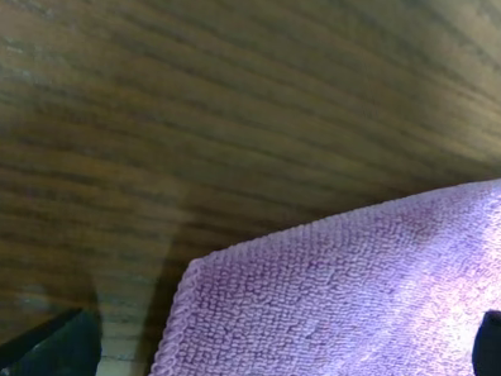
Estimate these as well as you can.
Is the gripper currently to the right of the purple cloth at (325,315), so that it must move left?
No
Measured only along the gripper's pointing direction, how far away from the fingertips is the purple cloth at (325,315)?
I'd say 14 millimeters.
